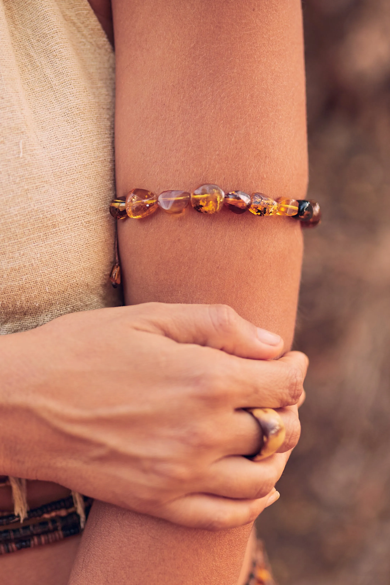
longest side of the amber bracelet	9.1 centimeters
longest extent of the amber ring at (268, 432)	2.0 centimeters
the knotted cord tassel at (19, 496) width estimate	0.7 centimeters
